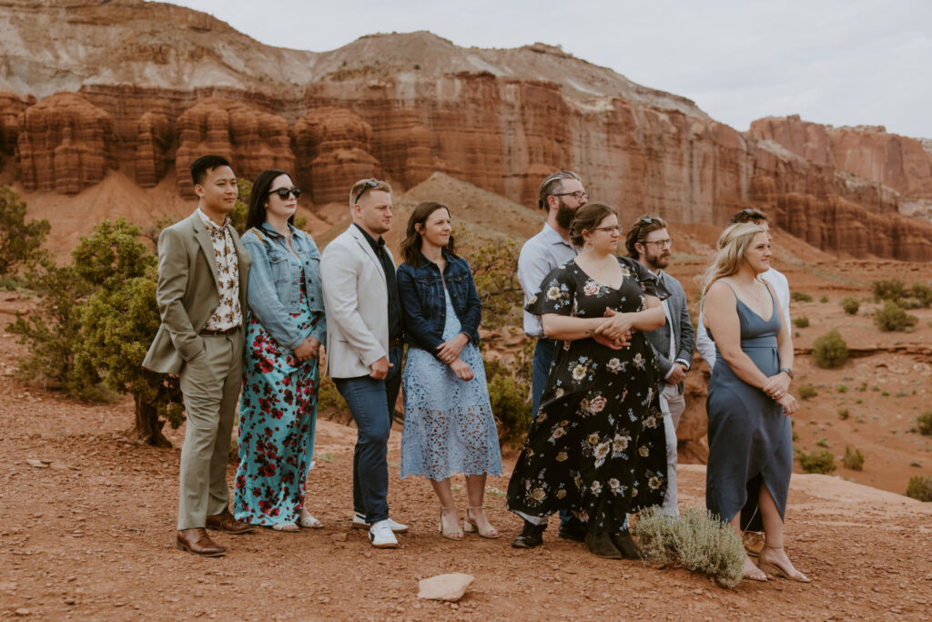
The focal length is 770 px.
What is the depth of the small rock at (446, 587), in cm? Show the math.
Edges: (418, 582), (468, 587)
Real size ≈ 26.4 cm
Apparent size = sqrt((468 - 418)^2 + (587 - 582)^2) = 50 px
Depth = focal length * real size / apparent size = 770 * 26.4 / 50 = 406.6 cm
